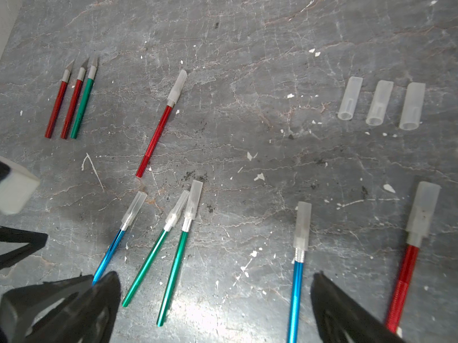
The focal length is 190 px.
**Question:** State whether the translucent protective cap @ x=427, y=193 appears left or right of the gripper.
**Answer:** right

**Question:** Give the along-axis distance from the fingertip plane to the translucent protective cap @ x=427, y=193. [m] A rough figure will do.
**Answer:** 0.07

